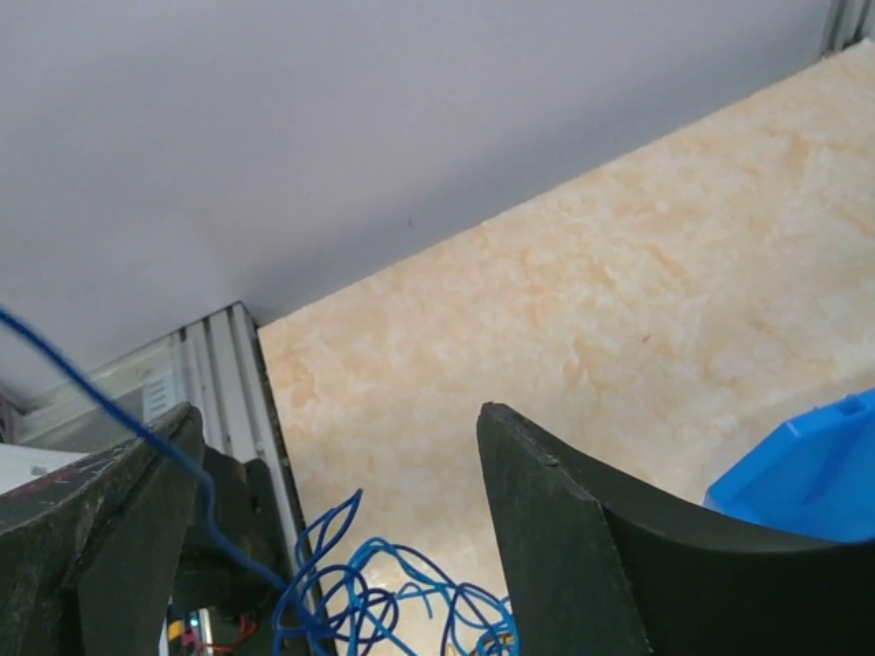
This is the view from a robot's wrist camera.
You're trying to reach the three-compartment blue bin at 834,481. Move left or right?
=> Right
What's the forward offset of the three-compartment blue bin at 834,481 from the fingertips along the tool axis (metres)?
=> About 0.077 m
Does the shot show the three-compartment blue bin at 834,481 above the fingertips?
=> No
